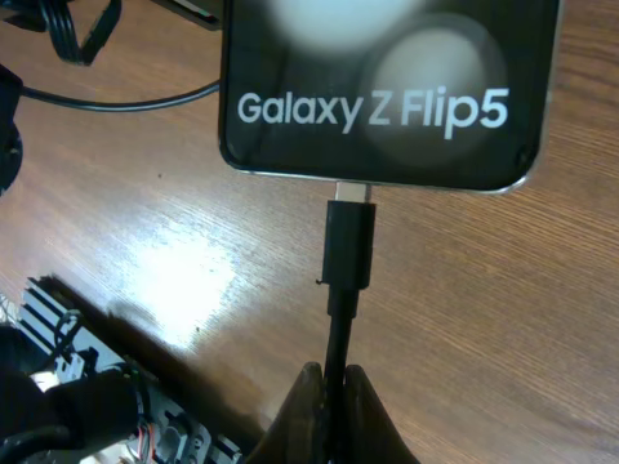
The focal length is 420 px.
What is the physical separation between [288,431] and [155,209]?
387mm

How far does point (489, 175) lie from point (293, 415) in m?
0.053

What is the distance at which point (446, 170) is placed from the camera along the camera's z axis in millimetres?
76

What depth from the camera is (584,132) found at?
0.774 feet

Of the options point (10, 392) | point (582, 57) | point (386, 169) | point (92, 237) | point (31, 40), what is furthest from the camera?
point (31, 40)

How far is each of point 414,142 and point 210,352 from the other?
34.4 centimetres

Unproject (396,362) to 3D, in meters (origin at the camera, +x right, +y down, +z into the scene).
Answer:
(0.062, 0.093, 0.293)

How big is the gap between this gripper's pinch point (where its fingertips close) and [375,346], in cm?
21.6

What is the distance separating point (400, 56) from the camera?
0.260 ft

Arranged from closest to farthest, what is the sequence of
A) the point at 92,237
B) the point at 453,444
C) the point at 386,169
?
the point at 386,169 → the point at 453,444 → the point at 92,237

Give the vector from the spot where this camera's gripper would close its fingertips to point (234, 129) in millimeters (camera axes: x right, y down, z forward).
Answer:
(-24, -58, 4)

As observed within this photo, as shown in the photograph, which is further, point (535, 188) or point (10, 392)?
point (10, 392)

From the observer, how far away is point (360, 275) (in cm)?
8.8

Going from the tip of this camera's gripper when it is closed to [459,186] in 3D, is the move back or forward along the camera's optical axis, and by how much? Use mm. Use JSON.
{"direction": "back", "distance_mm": 20}

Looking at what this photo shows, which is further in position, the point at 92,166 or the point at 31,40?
the point at 31,40

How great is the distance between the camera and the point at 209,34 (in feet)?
1.265

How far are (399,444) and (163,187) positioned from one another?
1.283 feet

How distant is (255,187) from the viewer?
35.7 cm

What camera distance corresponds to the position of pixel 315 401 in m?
0.073

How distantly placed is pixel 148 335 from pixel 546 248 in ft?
1.180

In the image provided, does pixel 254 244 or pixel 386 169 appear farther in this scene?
pixel 254 244

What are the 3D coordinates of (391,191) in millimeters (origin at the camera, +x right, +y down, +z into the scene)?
(59, -29, 297)

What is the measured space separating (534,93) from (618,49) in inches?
9.00

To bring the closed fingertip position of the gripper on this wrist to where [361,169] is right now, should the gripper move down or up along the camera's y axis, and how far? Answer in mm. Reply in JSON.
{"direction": "up", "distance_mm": 47}

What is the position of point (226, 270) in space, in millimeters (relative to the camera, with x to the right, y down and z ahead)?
(-72, 33, 372)

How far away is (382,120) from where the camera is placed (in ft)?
0.268

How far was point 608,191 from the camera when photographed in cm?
23.0
